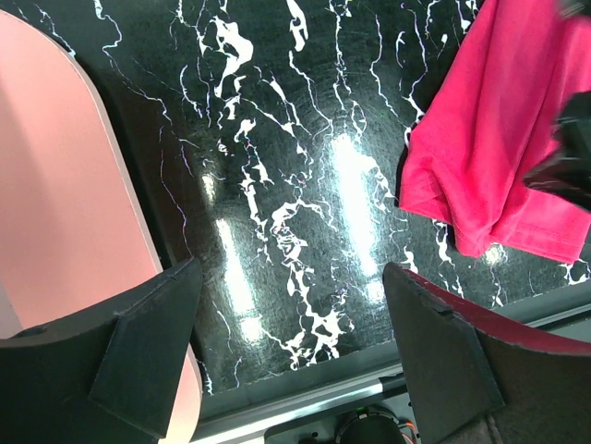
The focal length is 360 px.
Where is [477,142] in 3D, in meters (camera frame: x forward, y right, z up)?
(0.303, 0.154, 0.070)

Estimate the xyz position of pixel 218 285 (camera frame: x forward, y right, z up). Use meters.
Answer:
(0.318, -0.069, -0.053)

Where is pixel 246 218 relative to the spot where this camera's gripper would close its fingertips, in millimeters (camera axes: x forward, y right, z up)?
(159, -41, 25)

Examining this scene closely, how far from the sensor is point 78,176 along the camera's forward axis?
0.844ft

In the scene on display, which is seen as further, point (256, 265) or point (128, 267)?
point (256, 265)

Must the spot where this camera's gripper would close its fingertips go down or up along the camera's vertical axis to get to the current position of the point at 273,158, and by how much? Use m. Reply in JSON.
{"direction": "up", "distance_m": 0.075}

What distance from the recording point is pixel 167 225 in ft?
0.990

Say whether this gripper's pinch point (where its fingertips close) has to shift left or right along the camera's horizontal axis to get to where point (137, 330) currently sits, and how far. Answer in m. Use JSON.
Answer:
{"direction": "left", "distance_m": 0.039}

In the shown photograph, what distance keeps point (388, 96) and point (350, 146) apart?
0.052 metres

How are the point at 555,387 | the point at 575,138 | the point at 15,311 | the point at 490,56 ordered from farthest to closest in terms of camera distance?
the point at 490,56 > the point at 15,311 > the point at 575,138 > the point at 555,387

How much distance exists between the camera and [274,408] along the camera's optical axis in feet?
1.190

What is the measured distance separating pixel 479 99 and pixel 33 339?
1.105 feet

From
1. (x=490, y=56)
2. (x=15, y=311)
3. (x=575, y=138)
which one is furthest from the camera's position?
(x=490, y=56)

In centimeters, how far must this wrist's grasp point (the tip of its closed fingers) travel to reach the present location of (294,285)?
18.0

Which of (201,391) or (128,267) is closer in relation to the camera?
(128,267)

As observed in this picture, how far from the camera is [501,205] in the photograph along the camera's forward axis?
1.035ft

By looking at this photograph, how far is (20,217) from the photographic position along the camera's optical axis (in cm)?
25.8

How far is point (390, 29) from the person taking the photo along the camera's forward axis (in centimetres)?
29.1

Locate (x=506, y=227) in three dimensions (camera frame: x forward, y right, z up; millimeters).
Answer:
(318, 186, -2)

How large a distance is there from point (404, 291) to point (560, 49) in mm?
309

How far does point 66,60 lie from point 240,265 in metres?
0.197

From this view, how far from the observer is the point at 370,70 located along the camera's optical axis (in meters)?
0.296

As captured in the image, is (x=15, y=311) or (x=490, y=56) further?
(x=490, y=56)

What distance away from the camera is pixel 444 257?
339 millimetres

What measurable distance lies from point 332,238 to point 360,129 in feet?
0.318

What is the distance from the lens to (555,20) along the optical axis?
0.976ft

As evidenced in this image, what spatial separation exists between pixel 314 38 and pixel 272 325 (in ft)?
0.813
